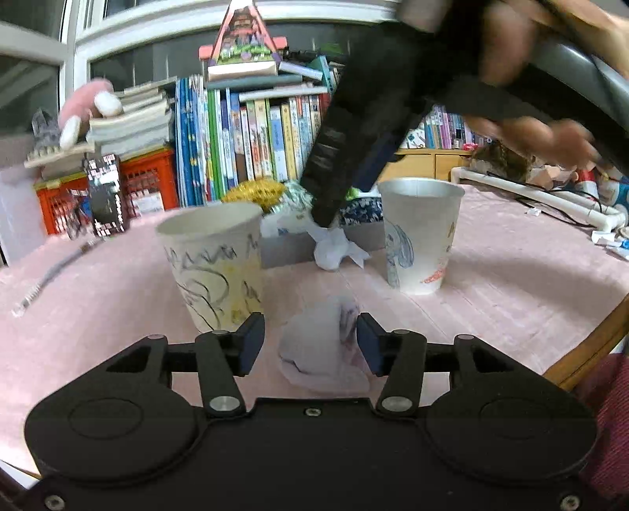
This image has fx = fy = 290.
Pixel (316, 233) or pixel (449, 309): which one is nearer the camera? Pixel (449, 309)
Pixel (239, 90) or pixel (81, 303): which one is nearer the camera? Pixel (81, 303)
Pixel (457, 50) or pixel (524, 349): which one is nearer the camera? Pixel (457, 50)
